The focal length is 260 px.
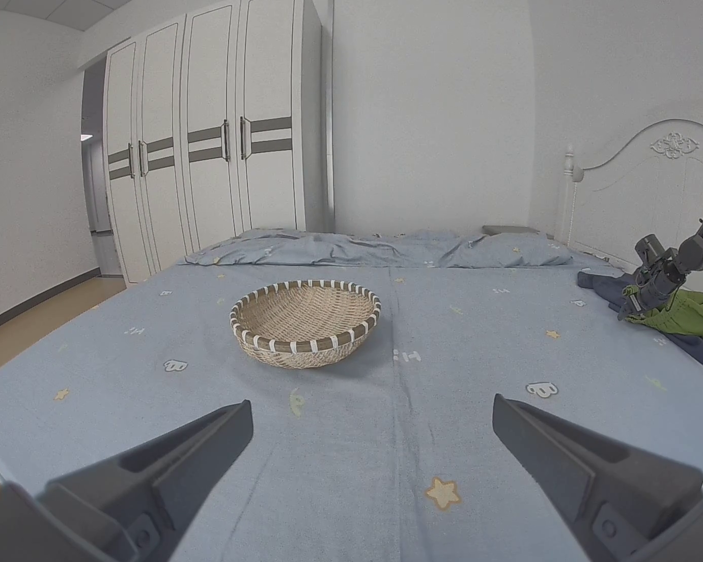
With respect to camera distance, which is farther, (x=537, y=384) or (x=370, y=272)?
(x=370, y=272)

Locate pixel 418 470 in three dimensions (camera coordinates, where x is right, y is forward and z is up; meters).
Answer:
(0.070, 0.246, -0.208)

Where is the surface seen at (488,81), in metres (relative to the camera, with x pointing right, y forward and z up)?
(0.972, 1.469, 1.456)

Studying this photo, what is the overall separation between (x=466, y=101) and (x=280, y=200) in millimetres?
1476

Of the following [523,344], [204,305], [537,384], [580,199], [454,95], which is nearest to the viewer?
[537,384]

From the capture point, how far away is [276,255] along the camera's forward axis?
991mm

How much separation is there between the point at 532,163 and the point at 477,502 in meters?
2.217

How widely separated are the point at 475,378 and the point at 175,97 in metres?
2.013

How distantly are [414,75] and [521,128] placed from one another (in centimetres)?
89.3

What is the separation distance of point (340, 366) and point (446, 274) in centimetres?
54.0

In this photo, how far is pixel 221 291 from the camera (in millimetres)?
748

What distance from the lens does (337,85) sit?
160.9 cm

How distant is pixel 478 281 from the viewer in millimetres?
769

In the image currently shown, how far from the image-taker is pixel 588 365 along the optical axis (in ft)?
1.157

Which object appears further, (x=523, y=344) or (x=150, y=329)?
(x=150, y=329)

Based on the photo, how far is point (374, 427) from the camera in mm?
307

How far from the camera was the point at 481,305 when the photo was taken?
0.608 m

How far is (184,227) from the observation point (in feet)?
5.050

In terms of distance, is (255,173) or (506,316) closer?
(506,316)

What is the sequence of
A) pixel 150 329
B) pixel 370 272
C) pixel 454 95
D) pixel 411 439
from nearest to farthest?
pixel 411 439
pixel 150 329
pixel 370 272
pixel 454 95

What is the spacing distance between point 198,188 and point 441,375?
1665 mm

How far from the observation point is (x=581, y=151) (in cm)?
104.4

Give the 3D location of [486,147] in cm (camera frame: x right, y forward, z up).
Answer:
(97.5, 164.9, 98.3)
